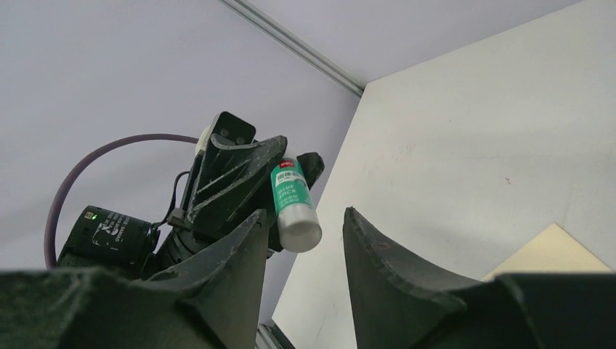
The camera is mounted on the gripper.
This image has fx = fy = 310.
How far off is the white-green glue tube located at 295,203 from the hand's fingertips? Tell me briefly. Straight-line range from the fingertips to the white-green glue tube located at 295,203: 7 millimeters.
